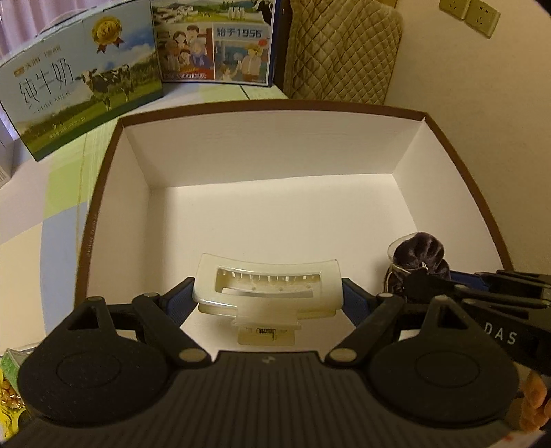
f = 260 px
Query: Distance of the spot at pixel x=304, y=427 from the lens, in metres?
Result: 0.037 metres
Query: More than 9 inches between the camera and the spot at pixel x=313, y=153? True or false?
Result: true
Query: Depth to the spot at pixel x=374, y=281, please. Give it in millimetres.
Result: 264 millimetres
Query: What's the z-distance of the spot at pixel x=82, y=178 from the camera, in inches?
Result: 11.9 inches
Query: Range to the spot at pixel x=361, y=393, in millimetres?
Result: 45 millimetres
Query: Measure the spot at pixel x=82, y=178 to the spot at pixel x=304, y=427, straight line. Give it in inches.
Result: 15.7 inches
